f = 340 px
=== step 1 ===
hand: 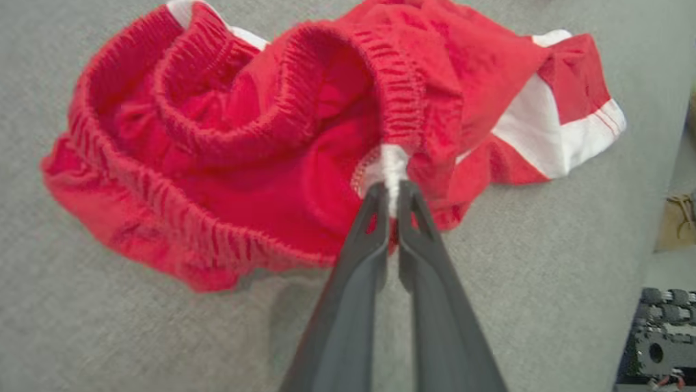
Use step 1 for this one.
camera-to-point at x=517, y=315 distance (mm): 173
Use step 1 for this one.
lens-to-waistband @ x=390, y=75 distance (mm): 99
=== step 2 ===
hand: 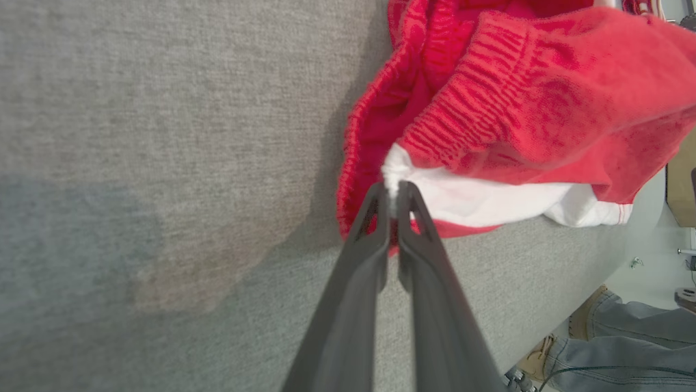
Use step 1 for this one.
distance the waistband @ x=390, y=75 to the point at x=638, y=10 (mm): 376
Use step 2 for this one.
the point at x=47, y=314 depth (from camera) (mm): 85
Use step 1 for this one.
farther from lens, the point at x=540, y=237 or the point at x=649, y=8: point at x=649, y=8
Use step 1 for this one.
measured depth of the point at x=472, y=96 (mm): 122
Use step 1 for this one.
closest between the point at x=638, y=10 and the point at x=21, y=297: point at x=21, y=297
